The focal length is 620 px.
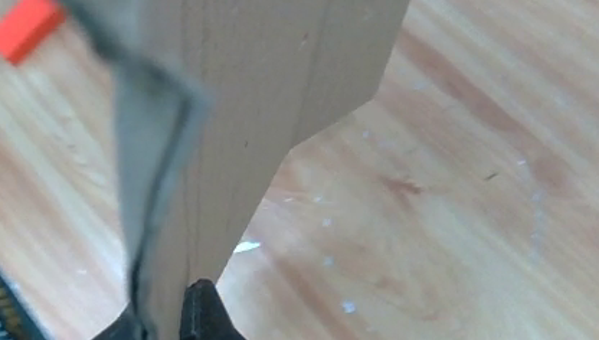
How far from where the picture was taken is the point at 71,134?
14.48 inches

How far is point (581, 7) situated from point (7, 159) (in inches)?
13.58

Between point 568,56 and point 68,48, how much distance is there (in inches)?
11.58

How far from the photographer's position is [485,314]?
325 millimetres

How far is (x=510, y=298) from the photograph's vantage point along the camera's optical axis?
327mm

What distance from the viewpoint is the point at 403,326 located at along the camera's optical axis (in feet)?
1.067

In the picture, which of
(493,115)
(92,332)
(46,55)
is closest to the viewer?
(92,332)

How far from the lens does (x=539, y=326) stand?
0.323 metres

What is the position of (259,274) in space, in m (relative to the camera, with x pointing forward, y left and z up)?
(0.337, 0.022, -0.057)

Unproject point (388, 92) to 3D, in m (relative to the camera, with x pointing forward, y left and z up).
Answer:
(0.365, -0.048, 0.043)

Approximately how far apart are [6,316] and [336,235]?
0.197 m

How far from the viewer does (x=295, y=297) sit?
33.2 centimetres

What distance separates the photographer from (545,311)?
32.5 cm

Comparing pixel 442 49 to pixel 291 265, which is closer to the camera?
pixel 291 265

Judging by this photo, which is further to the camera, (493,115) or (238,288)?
(493,115)

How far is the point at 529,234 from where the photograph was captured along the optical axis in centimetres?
33.7

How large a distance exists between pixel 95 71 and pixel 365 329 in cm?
22.4

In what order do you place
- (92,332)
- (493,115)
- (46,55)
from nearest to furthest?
(92,332) < (493,115) < (46,55)

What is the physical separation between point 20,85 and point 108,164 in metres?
0.085

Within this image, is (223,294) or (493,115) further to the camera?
(493,115)

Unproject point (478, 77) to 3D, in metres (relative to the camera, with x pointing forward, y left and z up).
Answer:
(0.365, -0.097, 0.051)

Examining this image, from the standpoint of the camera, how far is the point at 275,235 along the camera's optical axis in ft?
1.124

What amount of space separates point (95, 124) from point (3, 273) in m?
0.105
